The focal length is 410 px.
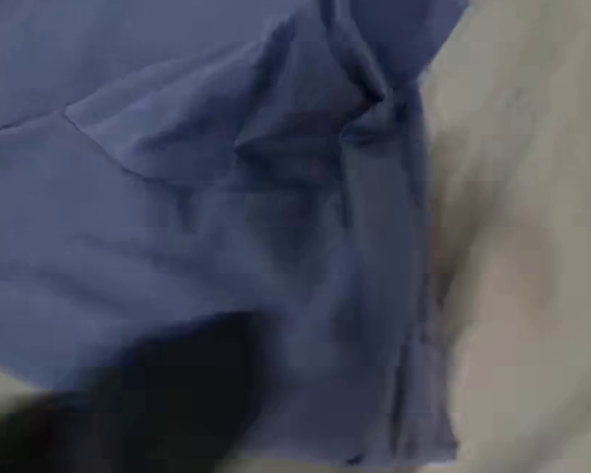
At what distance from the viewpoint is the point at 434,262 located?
0.148 m

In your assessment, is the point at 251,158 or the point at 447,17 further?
the point at 251,158

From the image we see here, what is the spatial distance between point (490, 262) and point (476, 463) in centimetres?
7.9

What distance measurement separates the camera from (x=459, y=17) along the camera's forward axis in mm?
153

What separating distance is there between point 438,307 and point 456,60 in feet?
0.337

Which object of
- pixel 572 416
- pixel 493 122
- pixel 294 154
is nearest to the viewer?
pixel 572 416

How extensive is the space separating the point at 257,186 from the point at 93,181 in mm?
117

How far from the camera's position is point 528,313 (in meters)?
0.132

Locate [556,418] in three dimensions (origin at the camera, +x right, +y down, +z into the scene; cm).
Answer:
(8.7, 7.3, 12.4)

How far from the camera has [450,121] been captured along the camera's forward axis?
15.1 centimetres

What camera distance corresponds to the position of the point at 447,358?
0.466ft

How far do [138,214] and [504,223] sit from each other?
19.4 cm

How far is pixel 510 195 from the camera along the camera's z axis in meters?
0.139

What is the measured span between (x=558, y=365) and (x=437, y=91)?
12.0cm

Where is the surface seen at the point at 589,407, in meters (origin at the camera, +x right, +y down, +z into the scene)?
(0.099, 0.071, 0.119)

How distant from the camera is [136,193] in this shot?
0.240m

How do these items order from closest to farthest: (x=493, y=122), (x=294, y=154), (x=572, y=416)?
(x=572, y=416) < (x=493, y=122) < (x=294, y=154)

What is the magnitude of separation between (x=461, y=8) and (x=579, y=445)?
0.192 metres

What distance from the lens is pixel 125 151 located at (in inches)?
9.14

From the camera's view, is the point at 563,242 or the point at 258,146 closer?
the point at 563,242

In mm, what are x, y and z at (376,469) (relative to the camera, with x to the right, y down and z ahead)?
(24, 95, 152)

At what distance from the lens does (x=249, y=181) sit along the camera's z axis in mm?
217

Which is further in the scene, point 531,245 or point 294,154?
point 294,154
